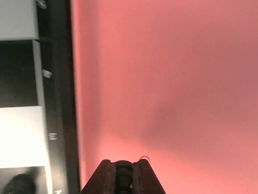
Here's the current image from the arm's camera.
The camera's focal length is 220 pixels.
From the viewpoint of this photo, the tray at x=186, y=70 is 0.13 meters away.
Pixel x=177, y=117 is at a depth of 0.13 meters.
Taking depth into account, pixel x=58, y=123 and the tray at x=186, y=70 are 0.07 meters apart.
